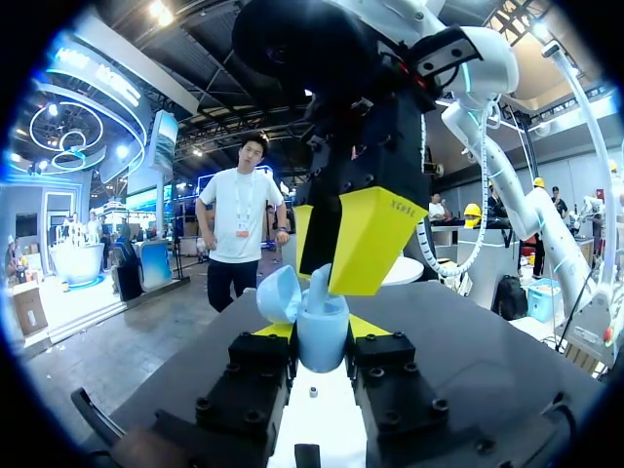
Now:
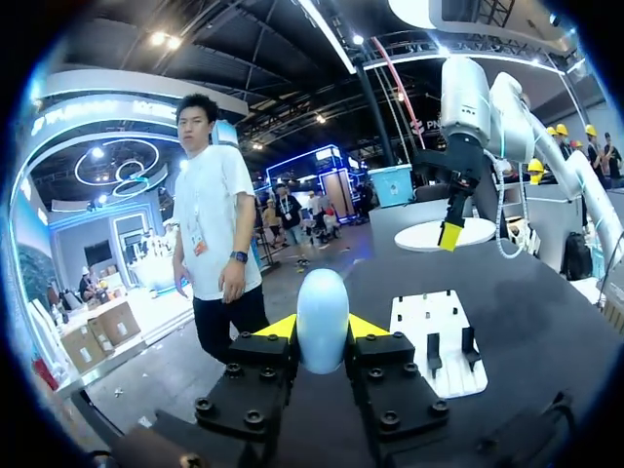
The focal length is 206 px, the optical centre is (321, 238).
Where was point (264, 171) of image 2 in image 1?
[196, 179]
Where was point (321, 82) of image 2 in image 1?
[277, 102]
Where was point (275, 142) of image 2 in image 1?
[215, 152]
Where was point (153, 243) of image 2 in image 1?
[73, 229]
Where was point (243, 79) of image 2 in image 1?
[207, 79]
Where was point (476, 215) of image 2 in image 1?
[402, 256]
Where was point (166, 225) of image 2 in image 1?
[91, 213]
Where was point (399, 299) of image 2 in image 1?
hidden
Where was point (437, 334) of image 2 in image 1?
[317, 448]
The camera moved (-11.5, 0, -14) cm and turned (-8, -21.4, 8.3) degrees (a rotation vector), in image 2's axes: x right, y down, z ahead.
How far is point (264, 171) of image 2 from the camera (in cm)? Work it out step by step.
Same point in image 1: (196, 179)
Lens distortion: too large to triangulate
Depth ≈ 660.9 cm
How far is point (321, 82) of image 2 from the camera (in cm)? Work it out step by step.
Same point in image 1: (277, 102)
Lens distortion: too large to triangulate
Depth ≈ 458.8 cm
